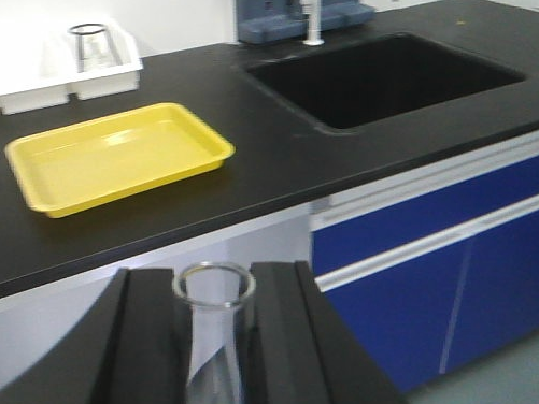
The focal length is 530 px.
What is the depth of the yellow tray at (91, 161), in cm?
89.9
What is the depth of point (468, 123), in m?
0.97
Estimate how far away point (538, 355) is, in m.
1.47
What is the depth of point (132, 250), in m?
0.73
